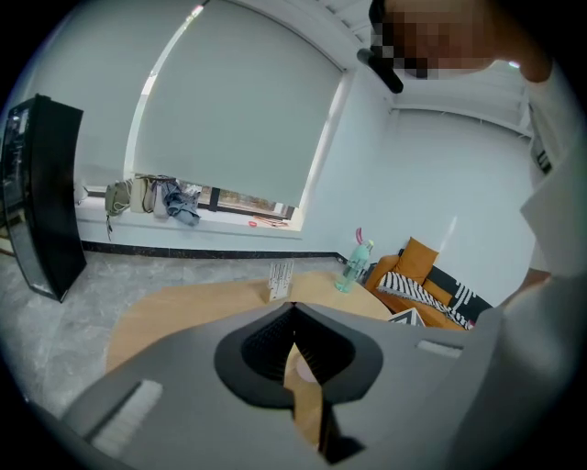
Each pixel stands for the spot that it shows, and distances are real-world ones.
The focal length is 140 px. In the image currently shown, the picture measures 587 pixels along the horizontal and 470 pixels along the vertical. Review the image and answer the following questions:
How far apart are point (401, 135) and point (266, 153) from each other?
202.2cm

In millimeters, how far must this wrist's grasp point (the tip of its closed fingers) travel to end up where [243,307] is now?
342

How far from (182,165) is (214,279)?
95.8cm

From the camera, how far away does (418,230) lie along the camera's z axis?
139.1 cm

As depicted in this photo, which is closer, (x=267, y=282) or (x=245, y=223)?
(x=267, y=282)

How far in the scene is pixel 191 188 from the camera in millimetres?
1050

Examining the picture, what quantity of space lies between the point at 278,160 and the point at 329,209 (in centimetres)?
85.2

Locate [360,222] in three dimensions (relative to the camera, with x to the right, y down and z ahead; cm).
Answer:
(104.6, -17.6, 200.9)

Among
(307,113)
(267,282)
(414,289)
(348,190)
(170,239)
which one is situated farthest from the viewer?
(348,190)

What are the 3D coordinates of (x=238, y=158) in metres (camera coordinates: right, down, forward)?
(-0.486, -0.668, 1.084)

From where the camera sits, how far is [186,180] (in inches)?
37.45

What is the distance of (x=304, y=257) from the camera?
6.040 ft

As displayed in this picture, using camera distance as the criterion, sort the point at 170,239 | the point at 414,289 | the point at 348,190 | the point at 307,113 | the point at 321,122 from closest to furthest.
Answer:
the point at 170,239
the point at 414,289
the point at 307,113
the point at 321,122
the point at 348,190

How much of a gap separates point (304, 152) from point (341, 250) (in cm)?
157.6

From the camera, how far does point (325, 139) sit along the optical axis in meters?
1.350

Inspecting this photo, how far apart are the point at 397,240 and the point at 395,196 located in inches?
23.41

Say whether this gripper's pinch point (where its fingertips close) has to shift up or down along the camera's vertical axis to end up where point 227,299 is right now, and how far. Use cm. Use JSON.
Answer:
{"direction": "down", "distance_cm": 14.5}

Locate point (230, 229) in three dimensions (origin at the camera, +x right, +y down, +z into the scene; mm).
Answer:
(-544, -35, 1142)

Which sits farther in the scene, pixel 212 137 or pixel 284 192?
pixel 284 192

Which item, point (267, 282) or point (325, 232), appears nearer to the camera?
point (267, 282)

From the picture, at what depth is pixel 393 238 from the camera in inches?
64.18

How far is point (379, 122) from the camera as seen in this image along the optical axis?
149.8cm

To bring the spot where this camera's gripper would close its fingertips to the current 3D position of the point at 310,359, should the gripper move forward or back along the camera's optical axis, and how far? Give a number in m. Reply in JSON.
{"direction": "back", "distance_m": 0.028}

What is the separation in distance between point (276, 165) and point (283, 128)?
0.372m

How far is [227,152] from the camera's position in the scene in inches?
40.19

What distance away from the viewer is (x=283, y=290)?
454 mm

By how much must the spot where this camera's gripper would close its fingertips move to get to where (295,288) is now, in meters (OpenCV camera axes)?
(0.002, 0.163, 0.415)
